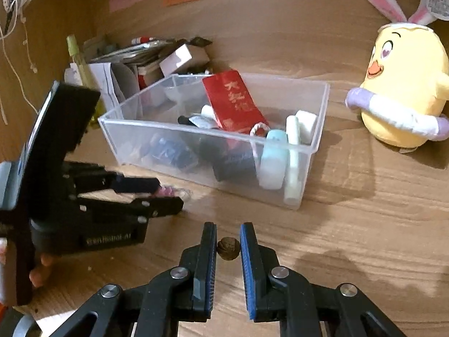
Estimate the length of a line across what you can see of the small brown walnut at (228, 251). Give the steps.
Actual size ≈ 1.4 cm
Opposite edges: (228, 236), (228, 261)
Size in pixels = 261 - 236 = 25 px
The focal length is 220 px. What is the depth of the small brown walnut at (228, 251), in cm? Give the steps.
Distance = focal length × actual size / size in pixels = 220 × 1.4 / 25 = 12.3 cm
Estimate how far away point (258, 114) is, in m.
0.270
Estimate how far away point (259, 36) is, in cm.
35.1
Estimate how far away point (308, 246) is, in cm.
17.2
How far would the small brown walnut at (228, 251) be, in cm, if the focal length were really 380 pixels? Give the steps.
Distance = focal length × actual size / size in pixels = 380 × 1.4 / 25 = 21.3 cm
